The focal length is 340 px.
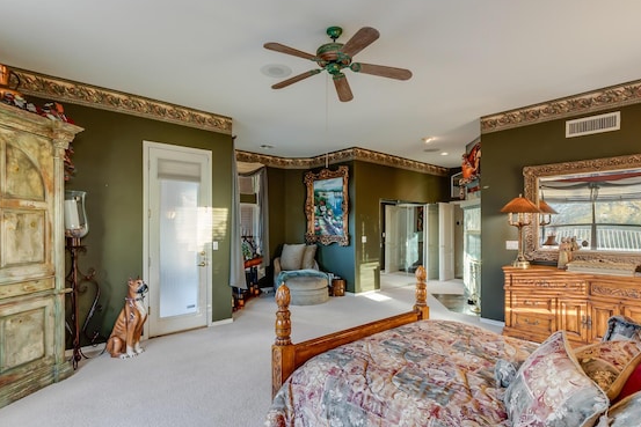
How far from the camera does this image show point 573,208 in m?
3.98

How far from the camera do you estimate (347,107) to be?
4.21m

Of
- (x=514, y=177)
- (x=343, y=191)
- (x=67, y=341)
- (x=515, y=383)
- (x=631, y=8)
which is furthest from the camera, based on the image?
(x=343, y=191)

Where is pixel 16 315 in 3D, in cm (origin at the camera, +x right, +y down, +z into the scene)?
(-237, 80, 263)

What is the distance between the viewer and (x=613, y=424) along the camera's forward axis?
1.03 meters

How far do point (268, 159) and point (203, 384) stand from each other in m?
4.93

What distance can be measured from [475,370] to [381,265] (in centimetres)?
743

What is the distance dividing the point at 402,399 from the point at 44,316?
300cm

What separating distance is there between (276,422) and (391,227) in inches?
290

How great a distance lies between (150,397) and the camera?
104 inches

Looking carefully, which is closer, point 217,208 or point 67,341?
point 67,341

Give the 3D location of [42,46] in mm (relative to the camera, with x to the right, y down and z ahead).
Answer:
(-2279, -1366, 2806)

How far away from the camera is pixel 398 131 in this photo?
5.29m

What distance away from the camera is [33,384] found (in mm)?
2689

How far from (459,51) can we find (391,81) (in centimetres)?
73

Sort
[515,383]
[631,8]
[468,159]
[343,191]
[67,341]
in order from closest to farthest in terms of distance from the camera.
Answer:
[515,383] → [631,8] → [67,341] → [468,159] → [343,191]

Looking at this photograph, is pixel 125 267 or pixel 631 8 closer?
pixel 631 8

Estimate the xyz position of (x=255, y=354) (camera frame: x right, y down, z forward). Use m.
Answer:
(-0.68, 1.47, 3.53)

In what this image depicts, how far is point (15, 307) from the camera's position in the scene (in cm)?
261

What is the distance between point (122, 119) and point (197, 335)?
2672 millimetres

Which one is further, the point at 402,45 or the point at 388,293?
the point at 388,293

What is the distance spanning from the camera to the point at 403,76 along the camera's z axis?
2.51 metres

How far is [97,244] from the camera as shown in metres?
3.68
